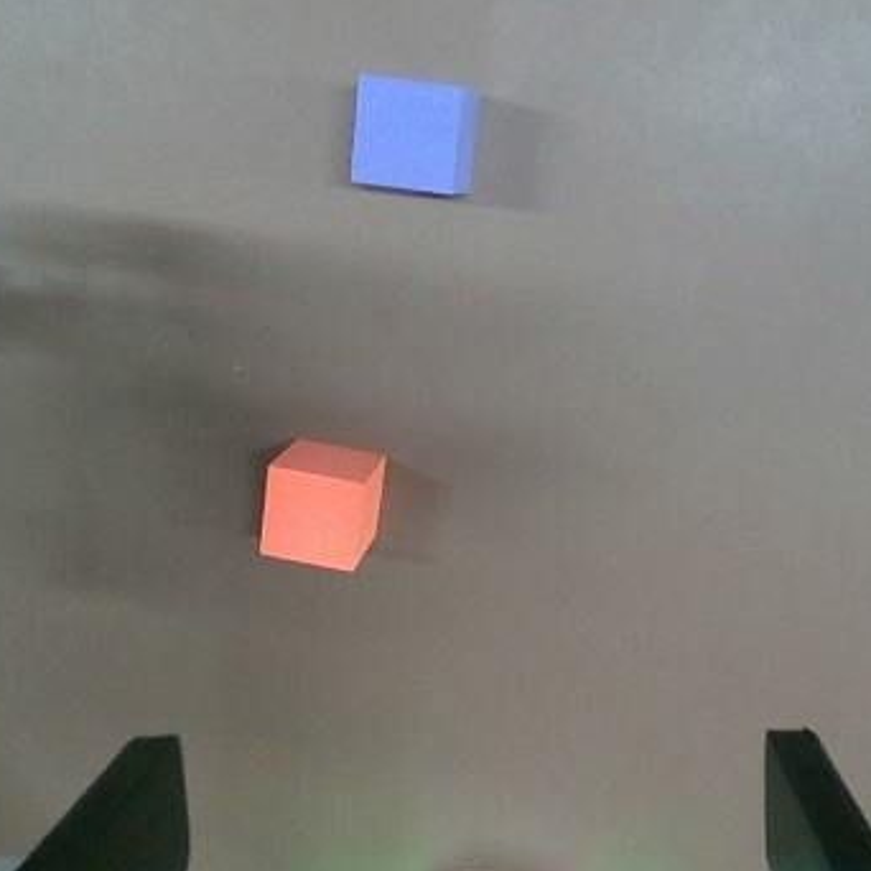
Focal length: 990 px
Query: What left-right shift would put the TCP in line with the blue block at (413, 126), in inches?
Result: 2.2 inches to the left
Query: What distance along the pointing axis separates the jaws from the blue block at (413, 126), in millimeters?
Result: ~413 millimeters
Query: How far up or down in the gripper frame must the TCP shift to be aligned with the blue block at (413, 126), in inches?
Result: 6.4 inches up
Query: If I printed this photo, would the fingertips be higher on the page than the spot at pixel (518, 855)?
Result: yes
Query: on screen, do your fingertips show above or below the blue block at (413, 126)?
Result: below
